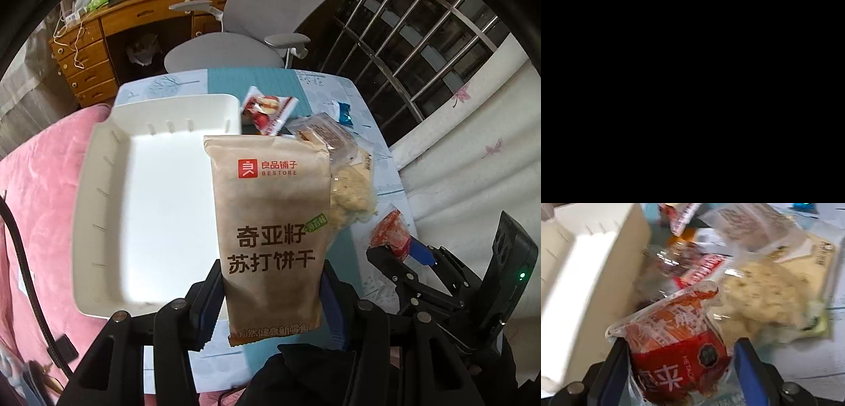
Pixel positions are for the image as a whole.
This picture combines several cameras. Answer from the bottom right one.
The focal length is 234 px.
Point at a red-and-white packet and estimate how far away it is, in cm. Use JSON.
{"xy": [685, 206], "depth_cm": 34.1}
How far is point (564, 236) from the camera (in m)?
0.472
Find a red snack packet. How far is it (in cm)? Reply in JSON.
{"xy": [677, 355], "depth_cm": 10.1}
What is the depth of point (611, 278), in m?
0.291
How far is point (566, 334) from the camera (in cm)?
34.9
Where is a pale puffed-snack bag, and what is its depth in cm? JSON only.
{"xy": [765, 293], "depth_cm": 23.0}
